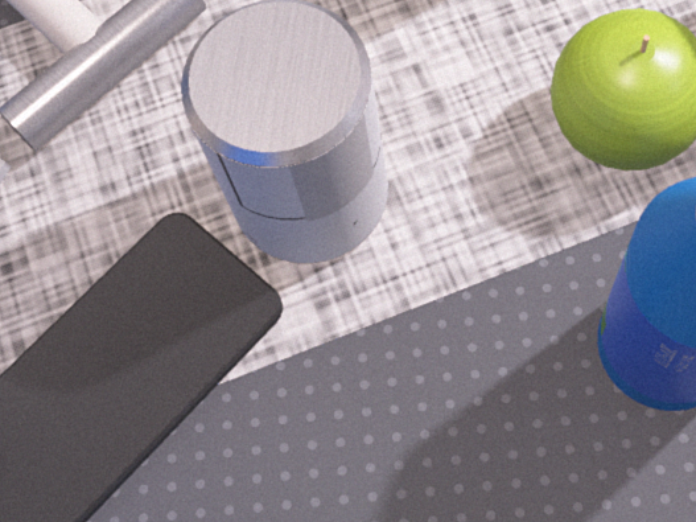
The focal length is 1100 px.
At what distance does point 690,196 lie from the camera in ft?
1.215

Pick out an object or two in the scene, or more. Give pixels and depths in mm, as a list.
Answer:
- hammer [65,23]: 542 mm
- can [289,127]: 414 mm

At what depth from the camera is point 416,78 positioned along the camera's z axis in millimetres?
542

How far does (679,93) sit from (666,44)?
0.022m

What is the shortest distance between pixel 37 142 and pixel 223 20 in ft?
0.473

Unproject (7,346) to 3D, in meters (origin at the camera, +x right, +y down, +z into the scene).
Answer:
(-0.154, 0.039, 0.512)

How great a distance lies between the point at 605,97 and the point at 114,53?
23.5 cm

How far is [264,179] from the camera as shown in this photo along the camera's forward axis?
42.4 cm

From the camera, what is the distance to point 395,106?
21.16 inches

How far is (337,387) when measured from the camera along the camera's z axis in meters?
0.490

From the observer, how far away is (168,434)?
19.13 inches

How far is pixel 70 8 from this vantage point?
54.6 cm

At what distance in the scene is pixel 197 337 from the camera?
496 mm

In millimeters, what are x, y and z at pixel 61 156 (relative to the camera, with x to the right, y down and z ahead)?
(-139, -51, 545)

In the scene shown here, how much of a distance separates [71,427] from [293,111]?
17.6cm
